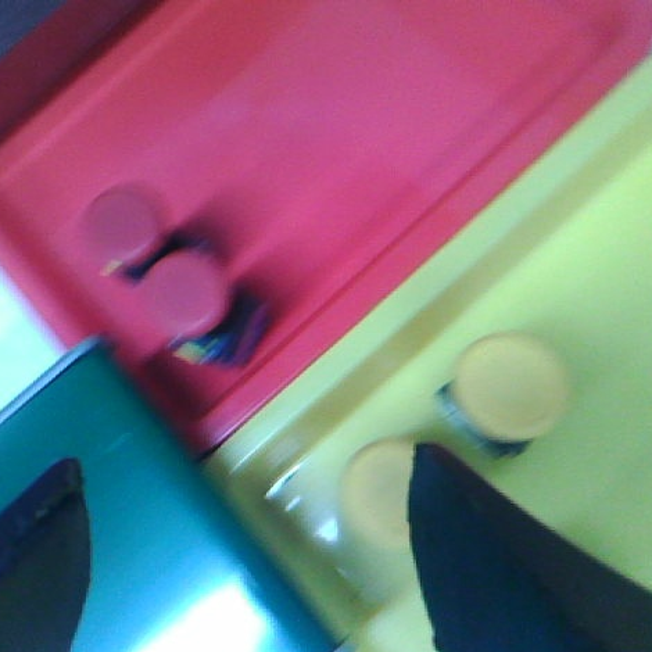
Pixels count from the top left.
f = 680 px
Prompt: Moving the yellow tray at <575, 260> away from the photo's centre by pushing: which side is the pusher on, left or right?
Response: left

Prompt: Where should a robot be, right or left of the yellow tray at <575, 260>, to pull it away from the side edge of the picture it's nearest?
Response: left

